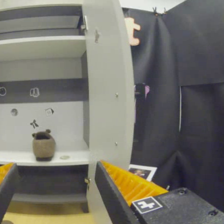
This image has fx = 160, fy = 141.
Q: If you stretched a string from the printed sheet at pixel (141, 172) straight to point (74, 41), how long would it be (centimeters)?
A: 79.0 cm
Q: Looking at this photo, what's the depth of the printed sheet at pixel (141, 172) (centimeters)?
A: 82.9 cm
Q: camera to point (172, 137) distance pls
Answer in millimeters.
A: 1227 mm
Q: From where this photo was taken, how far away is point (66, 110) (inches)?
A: 29.7 in
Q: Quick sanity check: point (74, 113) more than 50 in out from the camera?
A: no
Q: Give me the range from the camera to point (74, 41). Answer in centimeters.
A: 47.4 cm
